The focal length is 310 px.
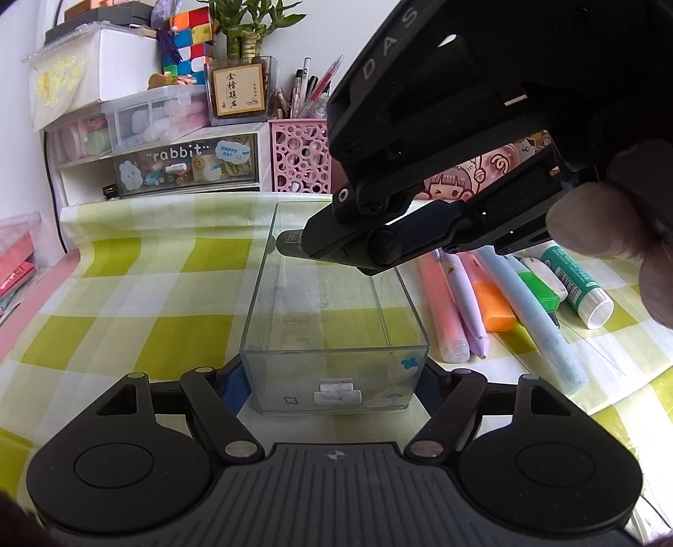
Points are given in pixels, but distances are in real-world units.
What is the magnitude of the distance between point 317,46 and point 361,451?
43.1 centimetres

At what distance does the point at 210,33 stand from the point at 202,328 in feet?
1.08

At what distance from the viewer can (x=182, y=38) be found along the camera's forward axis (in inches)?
9.77

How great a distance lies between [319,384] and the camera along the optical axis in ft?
0.39

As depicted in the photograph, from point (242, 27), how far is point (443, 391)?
14.97 inches

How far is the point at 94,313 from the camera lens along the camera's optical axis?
0.19 m

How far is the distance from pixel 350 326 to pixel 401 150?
0.13m

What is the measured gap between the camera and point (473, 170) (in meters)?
0.35

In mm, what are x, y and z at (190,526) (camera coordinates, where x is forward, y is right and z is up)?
(36, -24, -40)

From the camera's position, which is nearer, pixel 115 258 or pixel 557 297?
pixel 557 297

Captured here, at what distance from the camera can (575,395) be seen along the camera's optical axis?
5.36 inches

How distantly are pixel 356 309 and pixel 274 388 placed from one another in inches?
3.77

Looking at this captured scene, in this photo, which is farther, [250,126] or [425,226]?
[250,126]

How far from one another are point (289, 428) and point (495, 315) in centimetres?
13.9

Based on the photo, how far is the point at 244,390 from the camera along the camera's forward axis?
116 millimetres

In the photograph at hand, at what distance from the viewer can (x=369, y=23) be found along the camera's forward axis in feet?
1.00

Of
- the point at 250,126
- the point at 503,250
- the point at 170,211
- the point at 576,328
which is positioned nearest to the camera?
the point at 503,250

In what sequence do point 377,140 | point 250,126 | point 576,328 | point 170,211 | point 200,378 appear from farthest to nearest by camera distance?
point 250,126 > point 170,211 > point 576,328 > point 200,378 > point 377,140

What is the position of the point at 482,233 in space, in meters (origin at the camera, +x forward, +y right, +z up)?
(0.111, 0.057, 0.020)

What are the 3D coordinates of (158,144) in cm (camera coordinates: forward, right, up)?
(23.0, -15.9, 12.5)

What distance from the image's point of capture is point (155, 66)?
0.803 feet

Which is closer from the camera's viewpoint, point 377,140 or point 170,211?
point 377,140

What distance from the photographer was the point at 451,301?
0.19 metres
